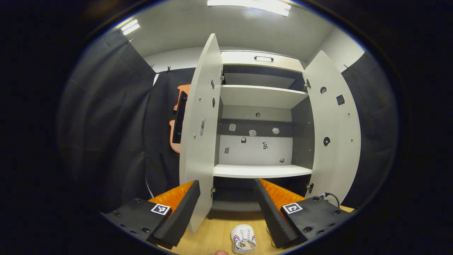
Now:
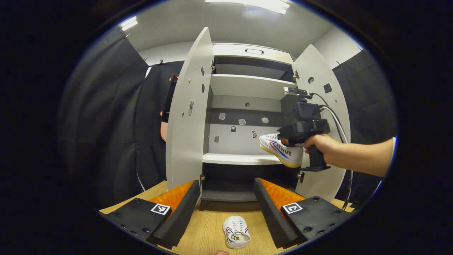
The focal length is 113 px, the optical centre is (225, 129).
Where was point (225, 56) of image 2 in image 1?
[234, 64]
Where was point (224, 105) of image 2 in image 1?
[234, 115]
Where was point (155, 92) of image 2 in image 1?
[164, 100]
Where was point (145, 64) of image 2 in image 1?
[152, 71]
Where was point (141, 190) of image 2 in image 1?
[150, 197]
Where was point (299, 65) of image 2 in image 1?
[310, 73]
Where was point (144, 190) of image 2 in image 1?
[153, 197]
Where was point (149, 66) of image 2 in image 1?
[156, 73]
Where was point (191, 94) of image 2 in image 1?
[202, 111]
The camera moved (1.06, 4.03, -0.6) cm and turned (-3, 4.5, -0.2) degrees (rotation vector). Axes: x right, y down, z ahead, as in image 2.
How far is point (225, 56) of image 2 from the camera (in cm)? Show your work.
Match in image 1: (234, 64)
Lens distortion: too large to triangulate
Depth: about 51.0 cm
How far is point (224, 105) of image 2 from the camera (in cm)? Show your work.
Match in image 1: (234, 115)
Lens distortion: small
Without the rotation = (234, 115) rotated by (3, -4.5, 0.2) degrees = (225, 109)
Disparity in y = 109 - 105 = 4 px, too small to triangulate
Depth: about 69.0 cm
